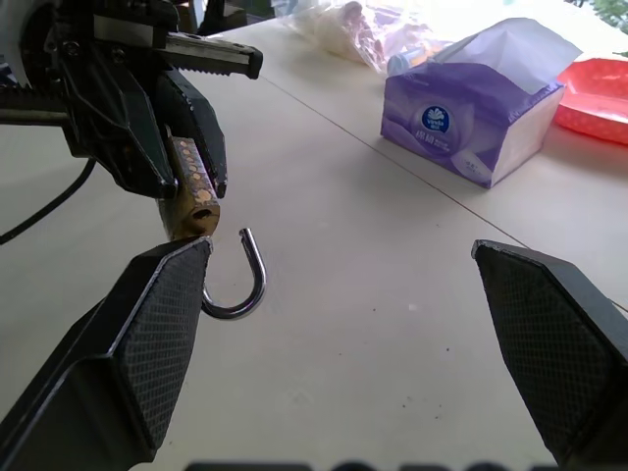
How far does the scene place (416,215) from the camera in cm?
31.0

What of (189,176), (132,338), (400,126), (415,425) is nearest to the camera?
(132,338)

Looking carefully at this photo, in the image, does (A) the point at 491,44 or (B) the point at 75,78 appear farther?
(A) the point at 491,44

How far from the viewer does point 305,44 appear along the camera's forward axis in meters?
0.576

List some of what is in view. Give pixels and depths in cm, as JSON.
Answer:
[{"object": "brass padlock", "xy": [193, 195], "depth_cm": 11.5}]

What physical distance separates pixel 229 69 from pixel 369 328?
0.166 m

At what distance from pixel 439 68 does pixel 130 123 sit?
0.847 ft

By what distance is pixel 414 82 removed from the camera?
1.049ft

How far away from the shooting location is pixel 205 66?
174 millimetres

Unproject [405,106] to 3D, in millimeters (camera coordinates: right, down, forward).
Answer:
(85, -115, 342)

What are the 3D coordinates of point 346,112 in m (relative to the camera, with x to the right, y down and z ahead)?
(0.042, -0.137, 0.430)

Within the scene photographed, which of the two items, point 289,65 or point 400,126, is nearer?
point 400,126

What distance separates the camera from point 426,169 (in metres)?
0.348

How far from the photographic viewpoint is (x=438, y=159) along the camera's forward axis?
0.344 m

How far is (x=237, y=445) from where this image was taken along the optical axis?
0.638ft

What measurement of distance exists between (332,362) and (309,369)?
14 mm

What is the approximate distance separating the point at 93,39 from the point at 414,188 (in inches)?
10.17

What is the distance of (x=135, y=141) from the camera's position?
11.3 cm
